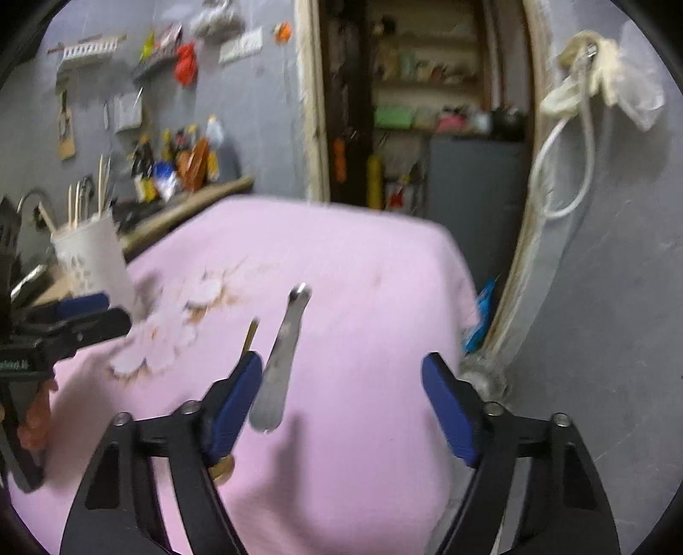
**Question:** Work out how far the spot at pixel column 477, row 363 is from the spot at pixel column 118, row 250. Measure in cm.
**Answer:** about 108.5 cm

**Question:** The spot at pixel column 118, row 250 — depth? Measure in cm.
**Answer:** about 21.5 cm

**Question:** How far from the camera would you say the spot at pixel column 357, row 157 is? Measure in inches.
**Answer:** about 56.5 in

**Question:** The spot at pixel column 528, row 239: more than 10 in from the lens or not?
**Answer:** yep

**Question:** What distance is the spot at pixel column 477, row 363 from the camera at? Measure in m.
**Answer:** about 0.884 m

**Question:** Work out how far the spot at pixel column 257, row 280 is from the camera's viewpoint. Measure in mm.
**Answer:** about 285 mm

